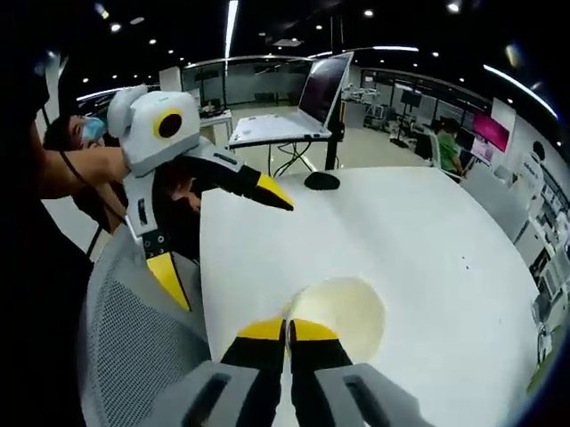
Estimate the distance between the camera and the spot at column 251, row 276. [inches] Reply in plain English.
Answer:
Roughly 12.6 inches from the viewpoint.
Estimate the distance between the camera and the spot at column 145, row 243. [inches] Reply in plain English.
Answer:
Roughly 4.7 inches from the viewpoint.
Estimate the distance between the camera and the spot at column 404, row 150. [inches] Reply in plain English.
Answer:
Roughly 126.7 inches from the viewpoint.
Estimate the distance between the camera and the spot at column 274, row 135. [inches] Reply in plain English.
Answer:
Roughly 17.5 inches from the viewpoint.
